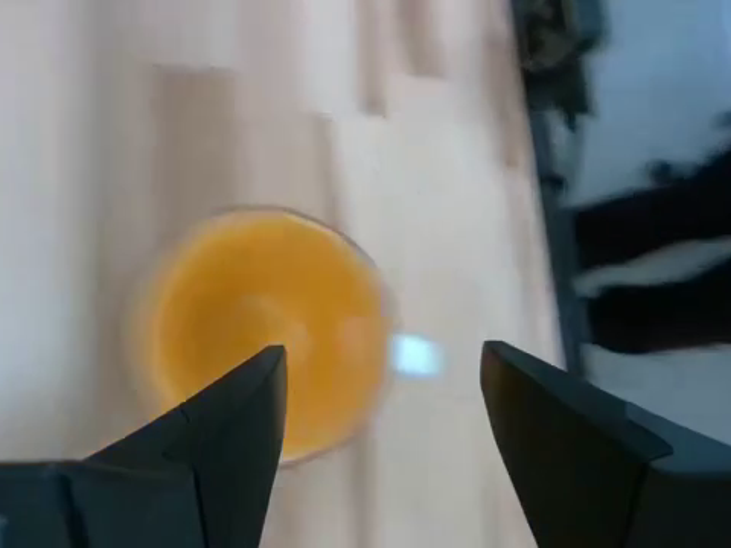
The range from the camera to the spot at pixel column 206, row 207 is 267 millimetres.
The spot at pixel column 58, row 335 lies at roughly 234 millimetres from the camera.
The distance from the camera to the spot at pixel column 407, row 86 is 318 millimetres.
